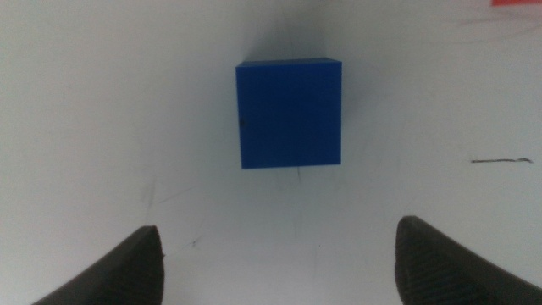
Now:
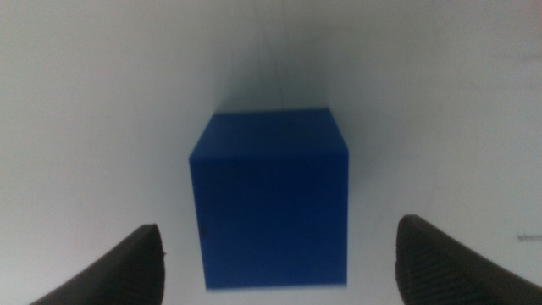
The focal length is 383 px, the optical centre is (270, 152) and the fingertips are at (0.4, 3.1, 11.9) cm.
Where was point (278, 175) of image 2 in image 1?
[293, 80]
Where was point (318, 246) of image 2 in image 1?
[321, 134]
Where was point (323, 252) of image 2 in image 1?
[324, 139]
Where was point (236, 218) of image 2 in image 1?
[265, 111]
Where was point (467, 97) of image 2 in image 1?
[425, 50]
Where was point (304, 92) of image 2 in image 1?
[308, 46]
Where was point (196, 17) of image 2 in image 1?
out of view
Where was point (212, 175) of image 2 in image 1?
[250, 80]
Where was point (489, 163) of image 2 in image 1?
[444, 99]
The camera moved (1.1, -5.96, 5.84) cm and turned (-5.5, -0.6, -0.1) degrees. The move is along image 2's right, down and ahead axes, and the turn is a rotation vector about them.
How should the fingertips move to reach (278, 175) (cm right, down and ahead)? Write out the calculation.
Same point in image 1: (293, 80)
Lens distortion: small
With the camera's turn undone = (293, 80) rotated by (5.5, 0.6, 0.1) degrees = (298, 41)
Shift in y = 41 − 175 = -134 px
Pixels from centre = 41 − 152 = -111 px
Depth = (focal length × move down − pixels from centre × move ahead) ÷ shift = (383 × (-5.96) − (-111) × 5.84) ÷ (-134) = (-2282.68 − (-648.24)) ÷ (-134) = -1634.44 ÷ (-134) = 12.2 cm
Right of the camera = (x − centre x) × depth ÷ focal length = (278 − 270) × 12.2 ÷ 383 = 0.3 cm
Down from the camera = (y − centre y) × depth ÷ focal length = (175 − 152) × 12.2 ÷ 383 = 0.7 cm
From the fingertips = (right, down, depth) − fingertips = (0.3, 0.7, 12.2) − (0.4, 3.1, 11.9) = (-0.1, -2.4, 0.3) cm
Between the fingers? no
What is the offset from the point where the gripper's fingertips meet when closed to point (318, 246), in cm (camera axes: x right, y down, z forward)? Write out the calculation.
Same point in image 1: (321, 134)
Lens distortion: small
With the camera's turn undone = (321, 134) rotated by (5.5, 0.6, 0.1) degrees = (326, 97)
Shift in y = 97 − 246 = -149 px
Pixels from centre = 97 − 152 = -55 px
Depth = (focal length × move down − pixels from centre × move ahead) ÷ shift = (383 × (-5.96) − (-55) × 5.84) ÷ (-149) = (-2282.68 − (-321.2)) ÷ (-149) = -1961.48 ÷ (-149) = 13.2 cm
Right of the camera = (x − centre x) × depth ÷ focal length = (318 − 270) × 13.2 ÷ 383 = 1.7 cm
Down from the camera = (y − centre y) × depth ÷ focal length = (246 − 152) × 13.2 ÷ 383 = 3.2 cm
From the fingertips = (right, down, depth) − fingertips = (1.7, 3.2, 13.2) − (0.4, 3.1, 11.9) = (1.3, 0.1, 1.3) cm
Between the fingers? maybe
